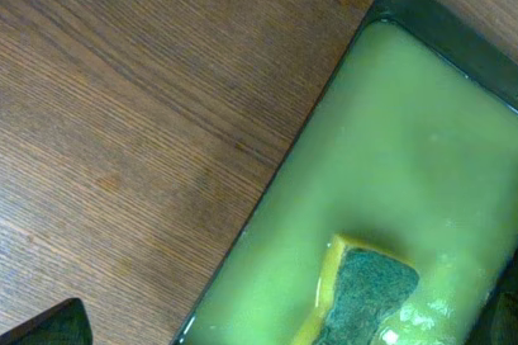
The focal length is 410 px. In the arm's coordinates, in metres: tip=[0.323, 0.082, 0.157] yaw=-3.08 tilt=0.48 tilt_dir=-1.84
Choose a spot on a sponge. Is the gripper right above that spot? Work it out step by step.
Sponge: pixel (367, 282)
Going straight down, the gripper lands at: (250, 225)
Offset right in the image ≈ 0.070 m
Offset up in the image ≈ -0.032 m
Image right, in the arm's axes = (cos(yaw), sin(yaw)) = (cos(-3.08), sin(-3.08)) = (-0.998, -0.062)
Image up, in the arm's axes = (-sin(yaw), cos(yaw)) = (0.062, -0.998)
Move = offset right · image right + offset up · image up = 0.070 · (-0.998, -0.062) + (-0.032) · (0.062, -0.998) = (-0.072, 0.028) m
New position = tip + move = (0.323, 0.082) + (-0.072, 0.028) = (0.251, 0.110) m
Distance to move = √((-0.072)² + 0.028²) = 0.077 m
Lined up (within 0.02 m)? 0.077 ≥ 0.02, so no
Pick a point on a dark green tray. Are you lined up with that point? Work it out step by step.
Dark green tray: pixel (404, 6)
Going straight down, the gripper lands at: (250, 225)
Offset right in the image ≈ 0.089 m
Offset up in the image ≈ 0.133 m
Image right, in the arm's axes = (cos(yaw), sin(yaw)) = (cos(-3.08), sin(-3.08)) = (-0.998, -0.062)
Image up, in the arm's axes = (-sin(yaw), cos(yaw)) = (0.062, -0.998)
Move = offset right · image right + offset up · image up = 0.089 · (-0.998, -0.062) + 0.133 · (0.062, -0.998) = (-0.081, -0.138) m
New position = tip + move = (0.323, 0.082) + (-0.081, -0.138) = (0.242, -0.056) m
Distance to move = √((-0.081)² + (-0.138)²) = 0.160 m
Lined up (within 0.02 m)? 0.160 ≥ 0.02, so no
